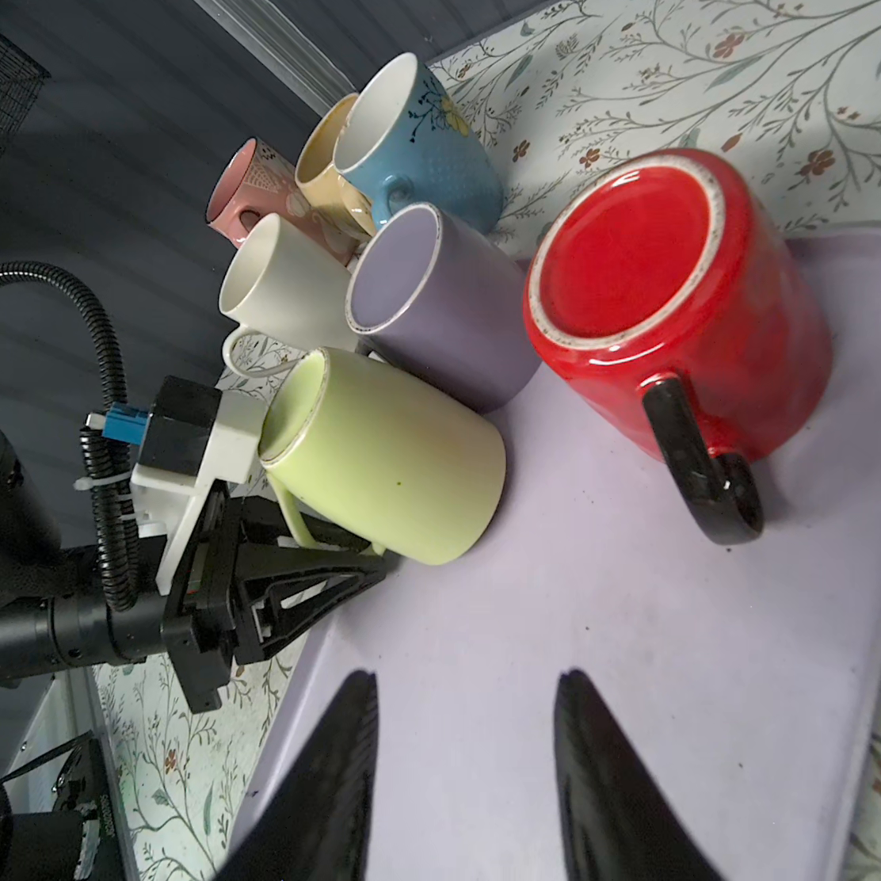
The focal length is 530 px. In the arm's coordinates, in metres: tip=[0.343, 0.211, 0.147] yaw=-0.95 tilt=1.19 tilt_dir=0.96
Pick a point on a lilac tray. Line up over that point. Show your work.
Lilac tray: at (729, 645)
Where the gripper would land: (715, 737)
Offset right in the picture ≈ 0.012 m
Offset up in the picture ≈ 0.026 m
Picture right, in the arm's axes = (cos(yaw), sin(yaw)) = (cos(-0.95), sin(-0.95)) = (0.582, -0.813)
Picture up, in the arm's axes = (-sin(yaw), cos(yaw)) = (0.813, 0.582)
Move = offset right × picture right + offset up × picture up = 0.012 × (0.582, -0.813) + 0.026 × (0.813, 0.582) = (0.028, 0.005) m
Target = tip + move = (0.343, 0.211) + (0.028, 0.005) = (0.371, 0.216) m
Length of the move = √(0.028² + 0.005²) = 0.028 m
Lined up before moving (within 0.02 m)? 0.028 ≥ 0.02, so no
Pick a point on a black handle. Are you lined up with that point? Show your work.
Black handle: at (718, 490)
Where the gripper would land: (715, 737)
Offset right in the picture ≈ 0.034 m
Offset up in the picture ≈ 0.057 m
Picture right, in the arm's axes = (cos(yaw), sin(yaw)) = (cos(-0.95), sin(-0.95)) = (0.582, -0.813)
Picture up, in the arm's axes = (-sin(yaw), cos(yaw)) = (0.813, 0.582)
Move = offset right × picture right + offset up × picture up = 0.034 × (0.582, -0.813) + 0.057 × (0.813, 0.582) = (0.066, 0.006) m
Target = tip + move = (0.343, 0.211) + (0.066, 0.006) = (0.409, 0.217) m
Length of the move = √(0.066² + 0.006²) = 0.066 m
Lined up (within 0.02 m)? 0.066 ≥ 0.02, so no
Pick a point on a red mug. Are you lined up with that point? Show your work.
Red mug: at (676, 321)
Where the gripper would land: (715, 737)
Offset right in the picture ≈ 0.042 m (as if seen from straight overhead; perspective puts the point's pixel left of the landing spot)
Offset up in the picture ≈ 0.090 m
Picture right, in the arm's axes = (cos(yaw), sin(yaw)) = (cos(-0.95), sin(-0.95)) = (0.582, -0.813)
Picture up, in the arm's axes = (-sin(yaw), cos(yaw)) = (0.813, 0.582)
Move = offset right × picture right + offset up × picture up = 0.042 × (0.582, -0.813) + 0.090 × (0.813, 0.582) = (0.098, 0.018) m
Target = tip + move = (0.343, 0.211) + (0.098, 0.018) = (0.441, 0.229) m
Length of the move = √(0.098² + 0.018²) = 0.100 m
Lined up (within 0.02 m)? 0.100 ≥ 0.02, so no
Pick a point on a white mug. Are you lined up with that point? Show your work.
White mug: at (285, 281)
Where the gripper would land: (715, 737)
Offset right in the picture ≈ -0.205 m
Offset up in the picture ≈ 0.270 m
Picture right, in the arm's axes = (cos(yaw), sin(yaw)) = (cos(-0.95), sin(-0.95)) = (0.582, -0.813)
Picture up, in the arm's axes = (-sin(yaw), cos(yaw)) = (0.813, 0.582)
Move = offset right × picture right + offset up × picture up = -0.205 × (0.582, -0.813) + 0.270 × (0.813, 0.582) = (0.100, 0.324) m
Target = tip + move = (0.343, 0.211) + (0.100, 0.324) = (0.443, 0.535) m
Length of the move = √(0.100² + 0.324²) = 0.339 m
Lined up (within 0.02 m)? 0.339 ≥ 0.02, so no
